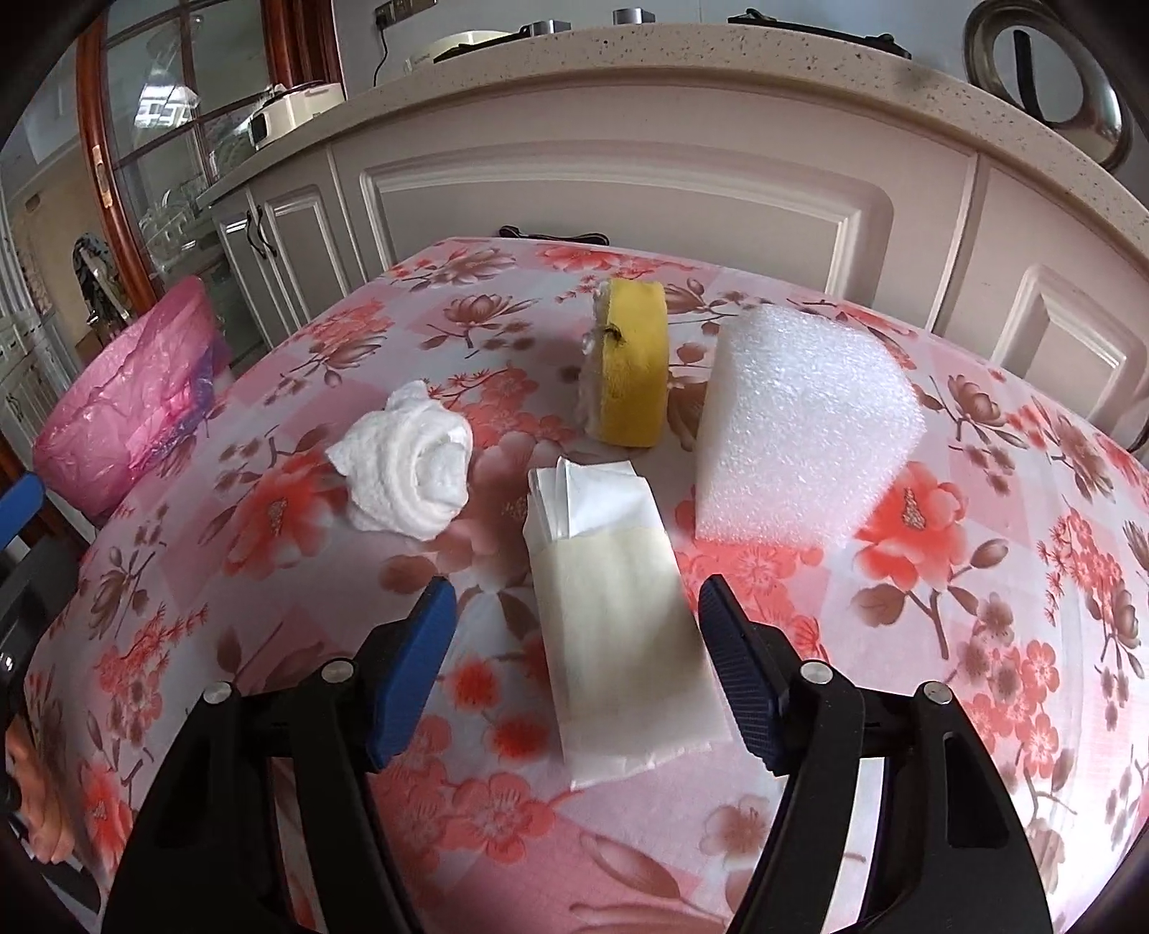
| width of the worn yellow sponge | 0.03 m |
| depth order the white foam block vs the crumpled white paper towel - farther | the crumpled white paper towel |
